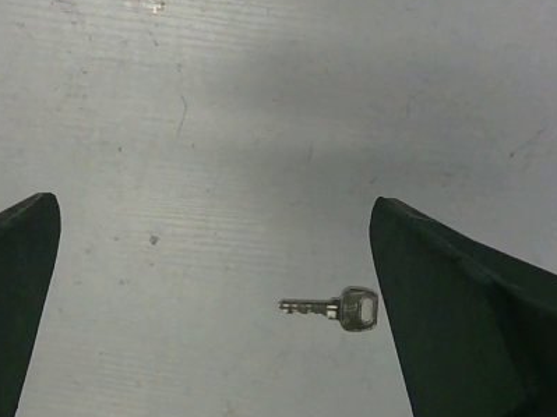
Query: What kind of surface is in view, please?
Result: A scuffed, pale grey surface
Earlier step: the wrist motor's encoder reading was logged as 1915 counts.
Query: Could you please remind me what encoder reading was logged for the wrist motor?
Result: The logged encoder reading was 1915 counts.
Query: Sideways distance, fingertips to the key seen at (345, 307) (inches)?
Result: right by 2.7
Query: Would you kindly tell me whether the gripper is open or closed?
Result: The gripper is open, with its two fingers spread well apart.
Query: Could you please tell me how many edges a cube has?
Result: Twelve edges
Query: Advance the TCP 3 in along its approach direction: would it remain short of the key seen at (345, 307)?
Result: no
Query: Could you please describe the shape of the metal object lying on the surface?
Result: It has a long, thin, notched shaft with a wider, rounded head that has a hole in it.
